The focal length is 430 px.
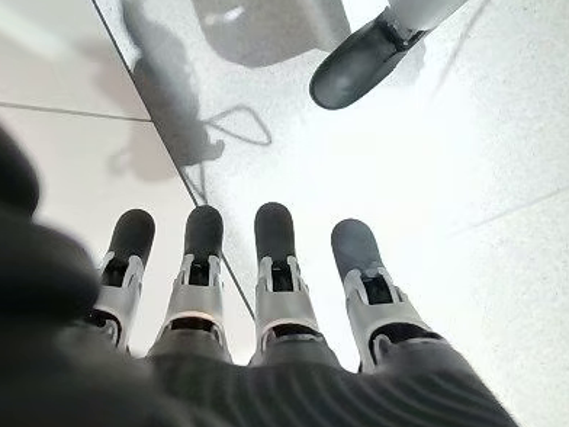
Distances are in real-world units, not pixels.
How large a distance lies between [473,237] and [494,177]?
74 millimetres

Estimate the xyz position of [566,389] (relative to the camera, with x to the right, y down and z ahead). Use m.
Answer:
(0.351, 0.225, 0.609)

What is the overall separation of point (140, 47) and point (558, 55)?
478 mm

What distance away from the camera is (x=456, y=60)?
54.3cm

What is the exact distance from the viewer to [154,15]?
0.527 m

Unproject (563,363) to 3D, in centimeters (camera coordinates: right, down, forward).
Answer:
(34.3, 18.9, 60.4)

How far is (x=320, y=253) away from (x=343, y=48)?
0.248 m

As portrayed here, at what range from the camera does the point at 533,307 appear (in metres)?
0.592

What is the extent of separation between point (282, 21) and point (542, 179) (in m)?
0.354

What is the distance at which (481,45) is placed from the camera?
539mm

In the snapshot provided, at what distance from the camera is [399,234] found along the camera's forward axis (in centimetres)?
57.8

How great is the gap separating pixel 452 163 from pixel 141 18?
42.0 cm

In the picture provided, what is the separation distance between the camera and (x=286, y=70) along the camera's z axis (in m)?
0.542

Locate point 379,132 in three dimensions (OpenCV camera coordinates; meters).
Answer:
(0.111, -0.097, 0.557)

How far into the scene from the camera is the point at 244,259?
1.889ft

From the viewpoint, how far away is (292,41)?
53.7 centimetres

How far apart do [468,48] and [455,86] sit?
1.64 inches

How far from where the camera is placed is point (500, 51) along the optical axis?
540mm
